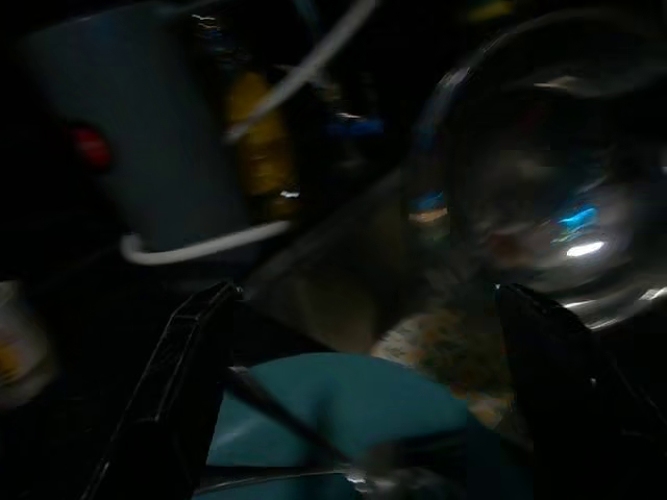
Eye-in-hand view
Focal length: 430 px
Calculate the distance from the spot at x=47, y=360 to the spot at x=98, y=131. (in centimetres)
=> 19.1 cm
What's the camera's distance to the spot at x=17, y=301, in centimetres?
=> 34.0 cm
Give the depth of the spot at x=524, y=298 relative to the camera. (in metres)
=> 0.097 m
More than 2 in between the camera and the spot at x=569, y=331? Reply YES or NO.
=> YES
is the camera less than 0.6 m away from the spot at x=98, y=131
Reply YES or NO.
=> YES
